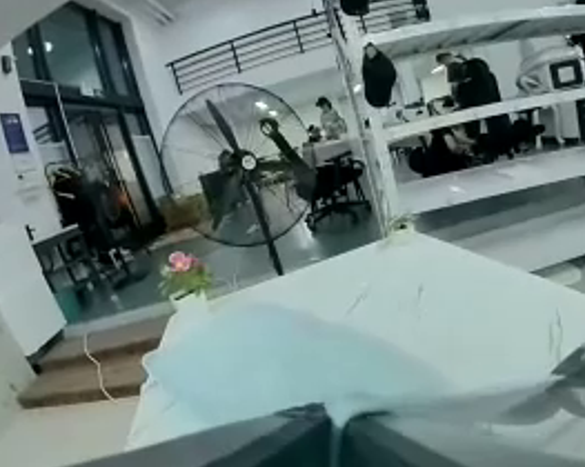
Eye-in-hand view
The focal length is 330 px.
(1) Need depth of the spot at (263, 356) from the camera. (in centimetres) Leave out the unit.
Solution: 54
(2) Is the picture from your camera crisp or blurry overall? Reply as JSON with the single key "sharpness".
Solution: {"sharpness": "blurry"}
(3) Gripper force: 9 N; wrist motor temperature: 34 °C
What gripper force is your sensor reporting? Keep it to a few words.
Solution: 9 N
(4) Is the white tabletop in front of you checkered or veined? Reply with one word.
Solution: Veined
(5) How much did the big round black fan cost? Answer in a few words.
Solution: Can't tell from a photo.
